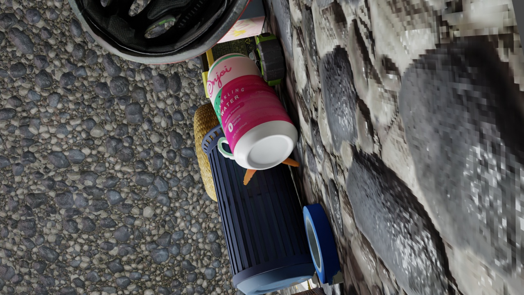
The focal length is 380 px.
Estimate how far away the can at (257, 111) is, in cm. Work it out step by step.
Endpoints: (214, 62), (273, 167)
Physical span ≈ 16.8 cm
Span in pixels = √((273 − 214)² + (167 − 62)²) = 120 px
Depth = focal length × physical span ÷ span in pixels = 380 × 16.8 ÷ 120 = 53.2 cm
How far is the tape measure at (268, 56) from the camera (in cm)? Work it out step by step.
Endpoints: (266, 32), (276, 84)
Physical span ≈ 7.0 cm
Span in pixels = √((276 − 266)² + (84 − 32)²) = 53 px
Depth = focal length × physical span ÷ span in pixels = 380 × 7.0 ÷ 53 = 50.2 cm
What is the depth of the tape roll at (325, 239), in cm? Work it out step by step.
Endpoints: (312, 204), (331, 284)
Physical span ≈ 9.8 cm
Span in pixels = √((331 − 312)² + (284 − 204)²) = 82 px
Depth = focal length × physical span ÷ span in pixels = 380 × 9.8 ÷ 82 = 45.4 cm
